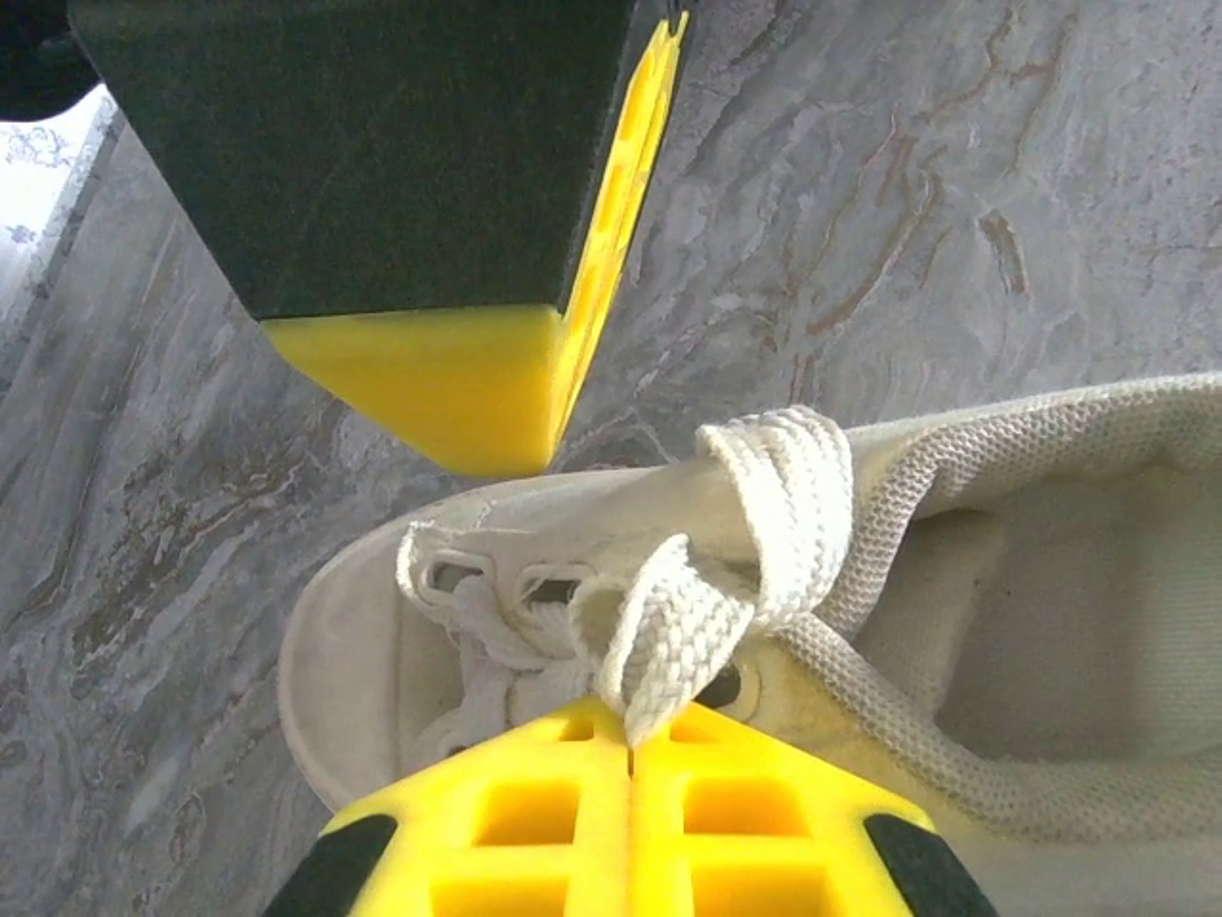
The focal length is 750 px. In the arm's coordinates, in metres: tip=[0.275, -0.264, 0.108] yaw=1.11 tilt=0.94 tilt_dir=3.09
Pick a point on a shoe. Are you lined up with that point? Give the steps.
Shoe: at (965, 606)
Going straight down, the gripper lands at: (829, 751)
Gap right in the picture ≈ 0.039 m
Gap up in the picture ≈ 0.017 m
Picture right, in the arm's axes = (cos(yaw), sin(yaw)) = (cos(1.11), sin(1.11)) = (0.445, 0.896)
Picture up, in the arm's axes = (-sin(yaw), cos(yaw)) = (-0.896, 0.445)
Move = gap right × picture right + gap up × picture up = 0.039 × (0.445, 0.896) + 0.017 × (-0.896, 0.445) = (0.002, 0.043) m
Target = tip + move = (0.275, -0.264) + (0.002, 0.043) = (0.277, -0.221) m
Distance to move = √(0.002² + 0.043²) = 0.043 m
Lined up (within 0.02 m)? 0.043 ≥ 0.02, so no
